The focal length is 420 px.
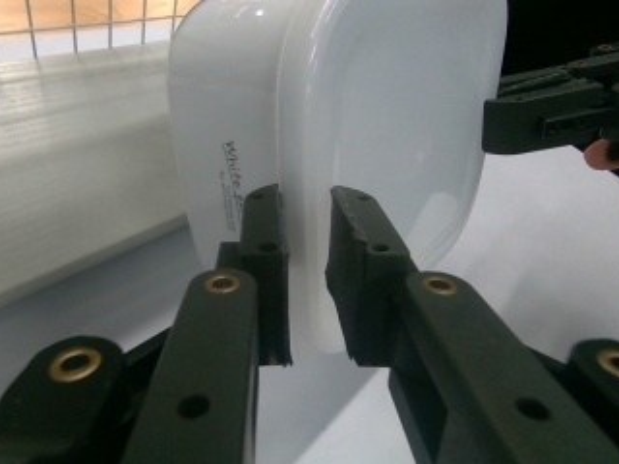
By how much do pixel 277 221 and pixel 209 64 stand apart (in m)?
0.059

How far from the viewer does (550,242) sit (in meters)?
0.355

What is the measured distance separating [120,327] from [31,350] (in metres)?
0.036

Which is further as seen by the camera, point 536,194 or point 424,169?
point 536,194

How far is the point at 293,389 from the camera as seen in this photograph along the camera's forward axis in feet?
0.651

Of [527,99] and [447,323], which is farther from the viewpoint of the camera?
[527,99]

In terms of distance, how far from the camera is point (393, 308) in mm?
83

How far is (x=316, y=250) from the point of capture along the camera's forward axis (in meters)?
0.117

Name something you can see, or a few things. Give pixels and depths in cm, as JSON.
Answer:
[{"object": "container", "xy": [333, 145], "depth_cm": 11.3}]

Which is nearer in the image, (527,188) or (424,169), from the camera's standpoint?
(424,169)

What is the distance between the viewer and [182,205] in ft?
0.725

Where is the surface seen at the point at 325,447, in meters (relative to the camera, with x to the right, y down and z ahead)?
(0.007, 0.096, 0.188)

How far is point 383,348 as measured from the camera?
9.0 centimetres

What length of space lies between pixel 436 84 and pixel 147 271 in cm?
15.8

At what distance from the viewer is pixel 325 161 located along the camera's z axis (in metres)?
0.110

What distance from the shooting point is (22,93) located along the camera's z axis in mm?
234

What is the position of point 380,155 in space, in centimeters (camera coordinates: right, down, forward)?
(2.5, -2.8, 15.5)

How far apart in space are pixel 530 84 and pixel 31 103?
0.850 feet
